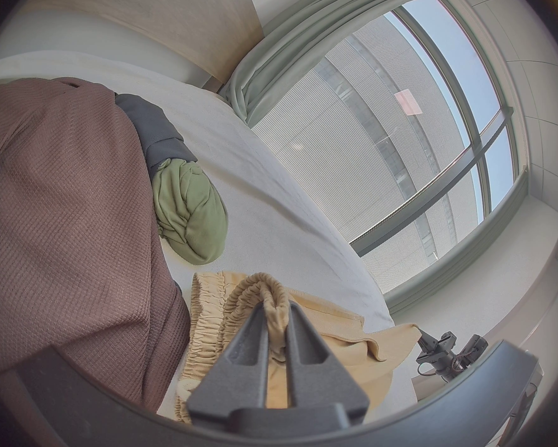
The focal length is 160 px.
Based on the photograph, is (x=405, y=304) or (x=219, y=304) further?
(x=405, y=304)

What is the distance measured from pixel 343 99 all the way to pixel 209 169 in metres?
1.12

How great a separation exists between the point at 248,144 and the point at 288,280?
1.849 ft

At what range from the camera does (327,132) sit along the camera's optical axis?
102.1 centimetres

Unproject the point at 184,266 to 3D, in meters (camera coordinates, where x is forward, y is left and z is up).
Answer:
(0.152, 0.098, -0.045)

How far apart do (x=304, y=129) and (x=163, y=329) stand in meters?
1.21

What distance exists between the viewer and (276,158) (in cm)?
94.5

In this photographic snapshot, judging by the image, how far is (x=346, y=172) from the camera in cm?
114.2

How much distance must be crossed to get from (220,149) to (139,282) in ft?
1.20

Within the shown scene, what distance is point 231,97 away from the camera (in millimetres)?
762

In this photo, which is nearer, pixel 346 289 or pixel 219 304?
pixel 219 304

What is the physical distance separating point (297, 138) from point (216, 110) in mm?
644

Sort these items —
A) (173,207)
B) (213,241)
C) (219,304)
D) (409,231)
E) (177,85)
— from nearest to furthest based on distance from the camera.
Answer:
(219,304)
(173,207)
(213,241)
(177,85)
(409,231)

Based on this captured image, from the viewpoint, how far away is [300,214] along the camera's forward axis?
58.3 cm

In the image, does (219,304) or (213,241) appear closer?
(219,304)

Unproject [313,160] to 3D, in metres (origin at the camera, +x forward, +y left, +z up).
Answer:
(1.119, -0.251, 0.454)

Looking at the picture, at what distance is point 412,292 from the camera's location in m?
1.34

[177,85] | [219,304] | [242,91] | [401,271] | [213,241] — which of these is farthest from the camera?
[401,271]

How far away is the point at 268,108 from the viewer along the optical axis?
89.3 centimetres

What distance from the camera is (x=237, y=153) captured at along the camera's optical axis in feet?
1.47

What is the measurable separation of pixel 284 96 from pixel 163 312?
4.068 ft

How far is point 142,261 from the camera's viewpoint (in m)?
0.10

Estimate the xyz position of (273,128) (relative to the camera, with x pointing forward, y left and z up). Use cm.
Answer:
(102.7, 3.8, 66.1)
